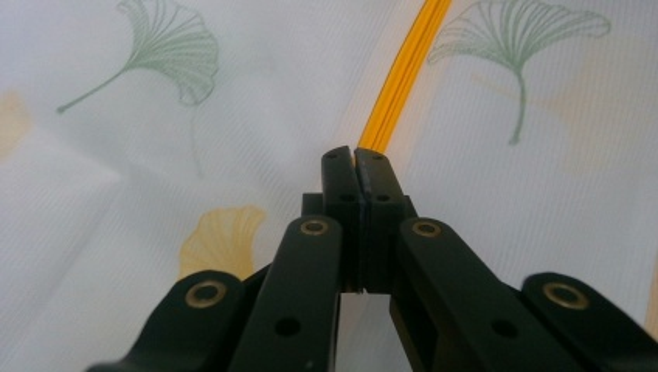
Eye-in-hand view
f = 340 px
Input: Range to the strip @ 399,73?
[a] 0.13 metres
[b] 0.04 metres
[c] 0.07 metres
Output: a
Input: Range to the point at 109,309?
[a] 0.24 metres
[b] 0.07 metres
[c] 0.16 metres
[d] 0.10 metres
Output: d
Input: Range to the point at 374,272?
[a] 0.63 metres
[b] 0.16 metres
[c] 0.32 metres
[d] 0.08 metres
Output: d
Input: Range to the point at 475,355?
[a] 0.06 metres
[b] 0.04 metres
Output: b
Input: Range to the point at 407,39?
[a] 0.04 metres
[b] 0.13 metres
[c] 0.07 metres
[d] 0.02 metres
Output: b
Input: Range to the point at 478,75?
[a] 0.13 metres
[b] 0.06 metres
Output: a
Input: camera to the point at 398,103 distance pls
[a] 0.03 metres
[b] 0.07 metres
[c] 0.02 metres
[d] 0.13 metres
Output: d
